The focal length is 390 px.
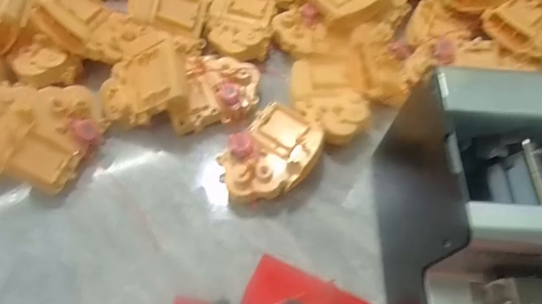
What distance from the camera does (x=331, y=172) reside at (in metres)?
0.384

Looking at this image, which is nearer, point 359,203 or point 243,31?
point 359,203

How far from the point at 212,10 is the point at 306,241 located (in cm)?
27.5

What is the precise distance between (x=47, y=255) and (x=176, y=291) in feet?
0.372

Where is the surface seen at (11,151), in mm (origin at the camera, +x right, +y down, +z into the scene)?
(-215, 0, 322)

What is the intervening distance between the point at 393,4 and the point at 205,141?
27.0cm

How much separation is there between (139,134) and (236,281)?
0.577ft

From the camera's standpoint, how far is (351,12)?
412 mm

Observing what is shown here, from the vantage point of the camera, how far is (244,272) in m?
0.329

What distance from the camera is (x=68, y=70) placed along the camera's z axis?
39.6 centimetres

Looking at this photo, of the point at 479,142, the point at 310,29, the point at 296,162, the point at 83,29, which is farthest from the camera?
the point at 310,29

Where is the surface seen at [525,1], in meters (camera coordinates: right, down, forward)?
(0.284, -0.169, 0.435)

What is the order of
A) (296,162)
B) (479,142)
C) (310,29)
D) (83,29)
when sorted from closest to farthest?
(479,142)
(296,162)
(83,29)
(310,29)

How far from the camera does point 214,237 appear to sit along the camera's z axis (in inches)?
13.47

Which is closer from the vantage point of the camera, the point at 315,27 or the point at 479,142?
the point at 479,142

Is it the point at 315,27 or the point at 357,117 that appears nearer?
the point at 357,117

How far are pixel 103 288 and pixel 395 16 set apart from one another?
1.348 feet

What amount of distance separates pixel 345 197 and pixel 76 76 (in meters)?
0.302

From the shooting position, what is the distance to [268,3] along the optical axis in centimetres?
45.5

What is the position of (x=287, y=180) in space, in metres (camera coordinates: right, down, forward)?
(0.015, 0.025, 0.339)

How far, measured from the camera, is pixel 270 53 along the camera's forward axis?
457 millimetres

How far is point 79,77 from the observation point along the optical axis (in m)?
0.407

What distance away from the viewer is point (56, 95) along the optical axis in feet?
1.152
